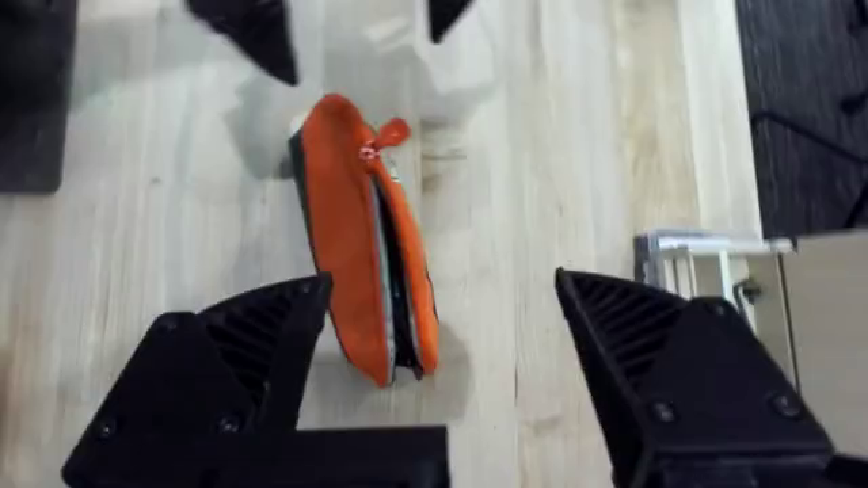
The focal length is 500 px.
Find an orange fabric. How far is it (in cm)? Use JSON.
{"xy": [335, 130], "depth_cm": 37.1}
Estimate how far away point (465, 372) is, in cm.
45.1
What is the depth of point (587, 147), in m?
0.527
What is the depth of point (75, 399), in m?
0.365
